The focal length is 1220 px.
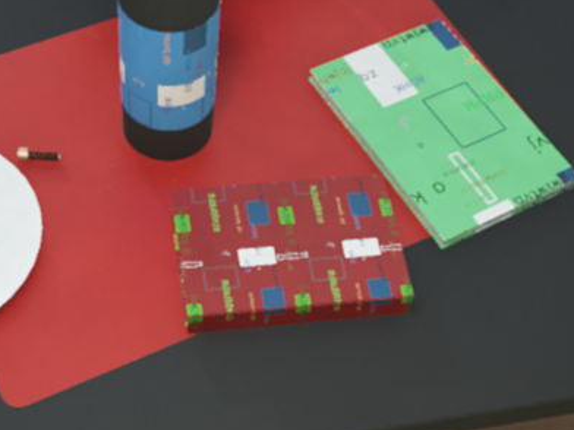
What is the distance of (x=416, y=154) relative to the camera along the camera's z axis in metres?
1.023

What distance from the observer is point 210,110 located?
0.994 metres

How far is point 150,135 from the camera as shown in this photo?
98.6cm

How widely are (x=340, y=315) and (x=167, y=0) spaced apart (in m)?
0.267

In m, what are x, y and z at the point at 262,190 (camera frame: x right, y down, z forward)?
(-0.019, -0.019, 0.970)

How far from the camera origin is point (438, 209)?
991 mm

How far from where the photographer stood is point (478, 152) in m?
1.030

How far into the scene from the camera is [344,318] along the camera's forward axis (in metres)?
0.934

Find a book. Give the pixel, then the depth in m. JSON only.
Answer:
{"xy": [287, 253], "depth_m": 0.936}

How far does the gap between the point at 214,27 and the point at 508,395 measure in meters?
0.352

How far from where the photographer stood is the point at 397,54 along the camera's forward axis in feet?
3.570

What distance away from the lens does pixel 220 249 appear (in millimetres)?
933

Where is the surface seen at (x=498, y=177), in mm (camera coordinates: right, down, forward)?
(175, -31, 1016)
